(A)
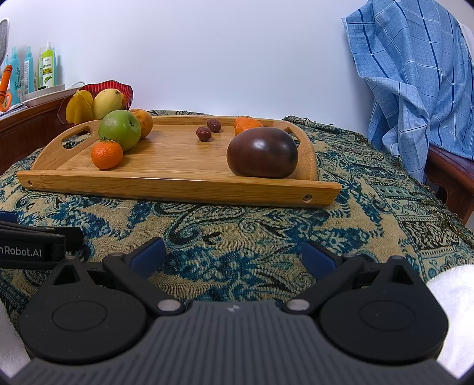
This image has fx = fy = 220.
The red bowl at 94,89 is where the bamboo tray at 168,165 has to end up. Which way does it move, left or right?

Left

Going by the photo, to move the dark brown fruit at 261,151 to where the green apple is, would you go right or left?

Left

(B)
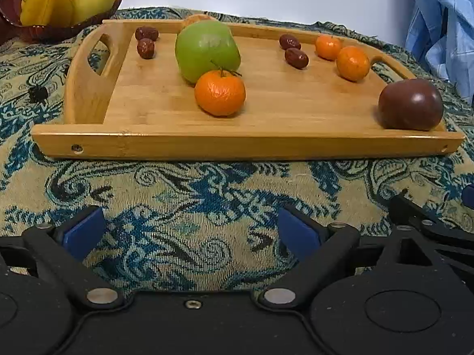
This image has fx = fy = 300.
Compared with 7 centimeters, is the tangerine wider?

No

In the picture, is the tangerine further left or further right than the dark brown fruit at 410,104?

Left

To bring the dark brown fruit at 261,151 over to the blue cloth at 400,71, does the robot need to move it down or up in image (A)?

Up

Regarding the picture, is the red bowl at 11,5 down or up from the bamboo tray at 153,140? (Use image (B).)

Up

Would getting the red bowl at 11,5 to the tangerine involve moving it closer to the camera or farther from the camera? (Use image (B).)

Closer

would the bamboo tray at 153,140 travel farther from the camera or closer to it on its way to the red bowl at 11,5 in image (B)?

Farther

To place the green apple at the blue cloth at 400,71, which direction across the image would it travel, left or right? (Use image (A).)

Right

